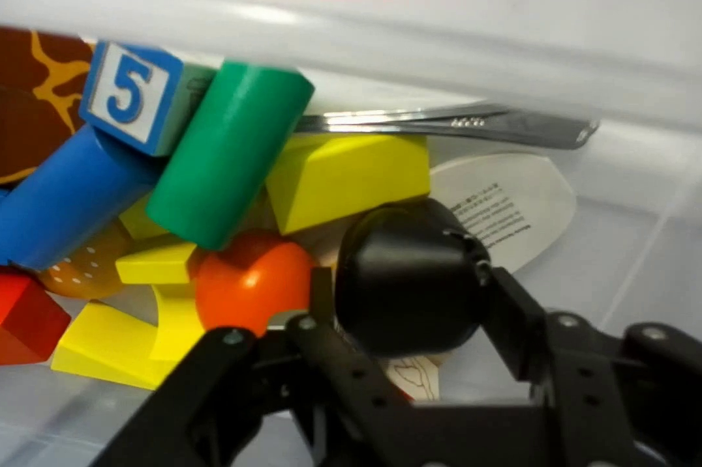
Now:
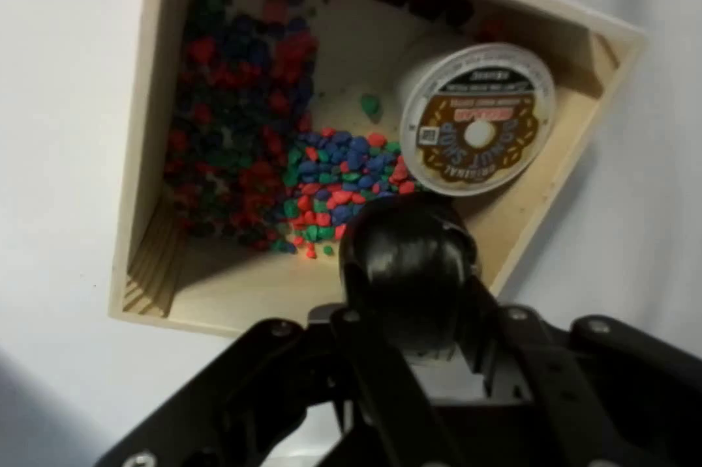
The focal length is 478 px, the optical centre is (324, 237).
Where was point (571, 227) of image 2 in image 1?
out of view
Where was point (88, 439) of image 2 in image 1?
out of view
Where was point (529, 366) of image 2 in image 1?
on the gripper
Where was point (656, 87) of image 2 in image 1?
out of view
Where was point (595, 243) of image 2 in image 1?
out of view
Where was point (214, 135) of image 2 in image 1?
out of view
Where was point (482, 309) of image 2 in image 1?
on the gripper
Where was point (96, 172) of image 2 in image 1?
out of view
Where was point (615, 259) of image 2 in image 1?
out of view
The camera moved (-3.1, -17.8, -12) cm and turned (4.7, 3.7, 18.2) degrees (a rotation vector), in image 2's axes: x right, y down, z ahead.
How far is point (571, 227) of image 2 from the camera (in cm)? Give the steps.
Match in image 1: out of view, so can't triangulate
Depth: about 23.9 cm
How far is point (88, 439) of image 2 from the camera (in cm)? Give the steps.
Match in image 1: out of view, so can't triangulate
Depth: about 28.3 cm
